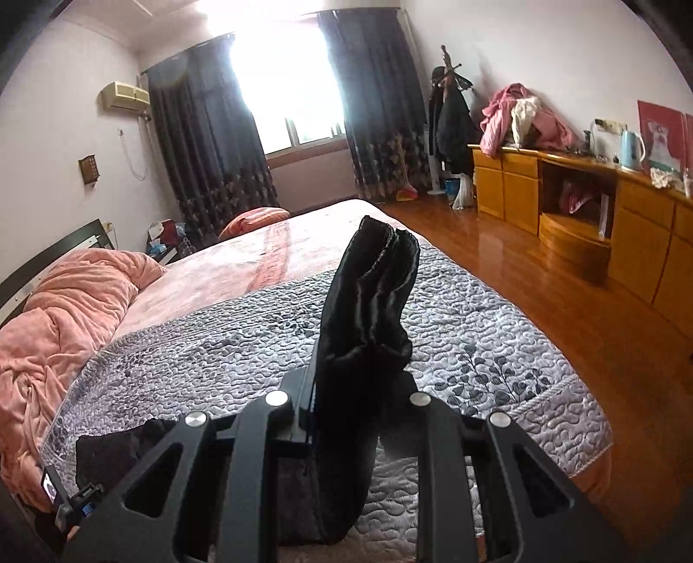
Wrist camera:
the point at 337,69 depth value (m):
2.47
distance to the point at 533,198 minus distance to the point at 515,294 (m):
0.19
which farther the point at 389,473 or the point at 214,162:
point at 214,162
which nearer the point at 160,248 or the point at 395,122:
point at 160,248
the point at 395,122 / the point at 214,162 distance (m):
2.31
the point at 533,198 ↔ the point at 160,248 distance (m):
3.03
